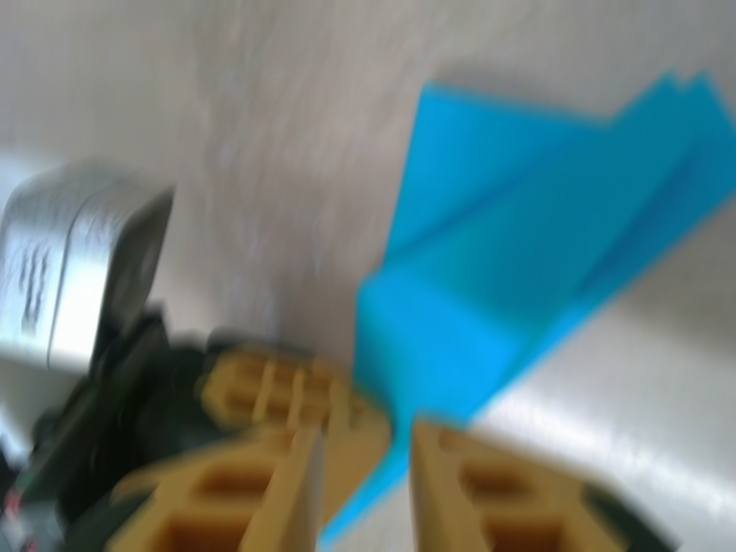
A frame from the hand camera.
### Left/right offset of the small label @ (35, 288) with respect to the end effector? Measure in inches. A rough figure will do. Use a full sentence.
I need to move sideways to line up with the small label @ (35, 288), and the move is 3 inches to the left.

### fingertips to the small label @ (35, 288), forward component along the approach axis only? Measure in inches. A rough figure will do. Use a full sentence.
The approach depth from the fingertips to the small label @ (35, 288) is about 1 inch.

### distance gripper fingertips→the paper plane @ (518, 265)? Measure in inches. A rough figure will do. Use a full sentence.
Distance from the claw tips to the paper plane @ (518, 265) is estimated at 2 inches.

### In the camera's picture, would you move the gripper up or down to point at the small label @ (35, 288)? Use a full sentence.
In my own camera frame, to point at the small label @ (35, 288) I have to go up.

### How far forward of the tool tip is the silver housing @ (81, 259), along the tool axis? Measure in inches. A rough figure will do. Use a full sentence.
For the fingertips to be even with the silver housing @ (81, 259), the arm must advance 1 inch.

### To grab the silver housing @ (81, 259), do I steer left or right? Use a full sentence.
To line up with the silver housing @ (81, 259), the gripper must shift left.

